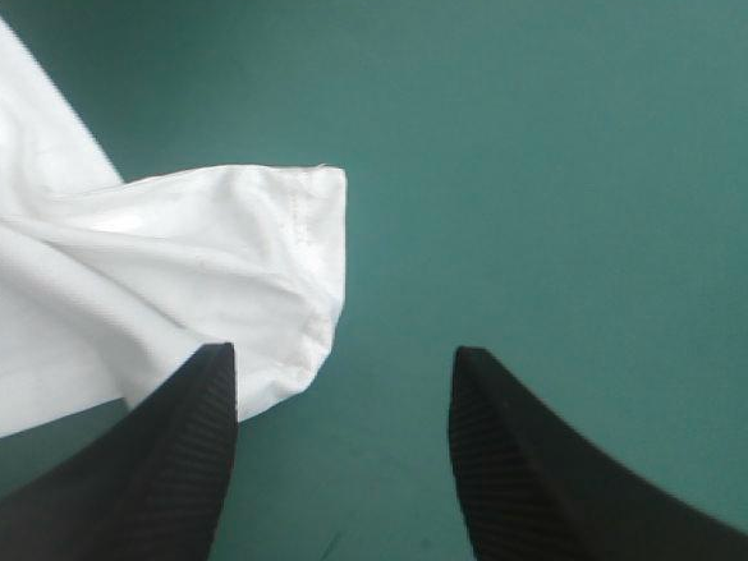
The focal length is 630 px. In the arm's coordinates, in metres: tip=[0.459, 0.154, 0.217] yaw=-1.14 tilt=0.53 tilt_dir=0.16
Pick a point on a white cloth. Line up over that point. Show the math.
White cloth: pixel (81, 280)
Going straight down, the gripper lands at: (287, 354)
Gap right in the image: about -0.074 m
Gap up in the image: about 0.025 m
Image right, in the arm's axes = (cos(yaw), sin(yaw)) = (cos(-1.14), sin(-1.14)) = (0.418, -0.909)
Image up, in the arm's axes = (-sin(yaw), cos(yaw)) = (0.909, 0.418)
Move = gap right * image right + gap up * image up = -0.074 * (0.418, -0.909) + 0.025 * (0.909, 0.418) = (-0.008, 0.078) m
Target = tip + move = (0.459, 0.154) + (-0.008, 0.078) = (0.451, 0.232) m
Length of the move = sqrt((-0.008)^2 + 0.078^2) = 0.078 m
Lined up already (within 0.02 m)? 0.078 >= 0.02, so no
